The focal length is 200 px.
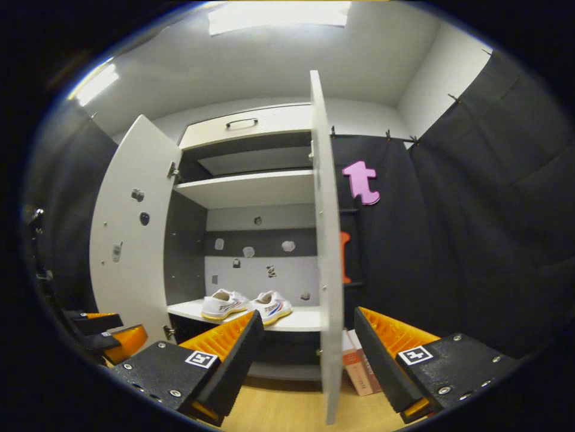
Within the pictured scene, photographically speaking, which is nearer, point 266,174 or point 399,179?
point 266,174

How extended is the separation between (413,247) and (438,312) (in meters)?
0.418

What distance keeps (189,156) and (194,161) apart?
4.5 cm

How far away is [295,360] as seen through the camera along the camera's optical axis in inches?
17.74

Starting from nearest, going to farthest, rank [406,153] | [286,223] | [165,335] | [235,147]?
1. [165,335]
2. [235,147]
3. [286,223]
4. [406,153]

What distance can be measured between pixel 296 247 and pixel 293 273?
11.5cm

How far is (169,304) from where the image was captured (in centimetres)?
47.9

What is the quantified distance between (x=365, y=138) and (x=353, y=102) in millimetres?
1233

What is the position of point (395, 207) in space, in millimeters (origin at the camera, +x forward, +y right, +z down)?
(855, 539, -50)

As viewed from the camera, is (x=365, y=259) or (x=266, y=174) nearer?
(x=266, y=174)

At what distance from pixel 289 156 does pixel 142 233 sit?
60.0cm

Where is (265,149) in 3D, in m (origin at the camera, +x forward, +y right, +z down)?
(0.662, -0.086, -0.275)

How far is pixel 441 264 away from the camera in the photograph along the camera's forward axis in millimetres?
673

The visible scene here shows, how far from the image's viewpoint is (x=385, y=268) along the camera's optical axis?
761 millimetres

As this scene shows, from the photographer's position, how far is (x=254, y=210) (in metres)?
0.800

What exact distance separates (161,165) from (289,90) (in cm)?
201.3

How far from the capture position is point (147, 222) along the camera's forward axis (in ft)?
1.445

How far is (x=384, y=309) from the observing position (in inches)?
27.31

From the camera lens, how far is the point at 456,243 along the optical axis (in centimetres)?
61.0

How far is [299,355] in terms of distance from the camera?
492mm

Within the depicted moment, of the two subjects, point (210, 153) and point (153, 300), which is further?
point (210, 153)

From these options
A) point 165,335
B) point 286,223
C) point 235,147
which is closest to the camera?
point 165,335

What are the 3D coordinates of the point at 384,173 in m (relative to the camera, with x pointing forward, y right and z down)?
(0.939, 0.533, -0.271)
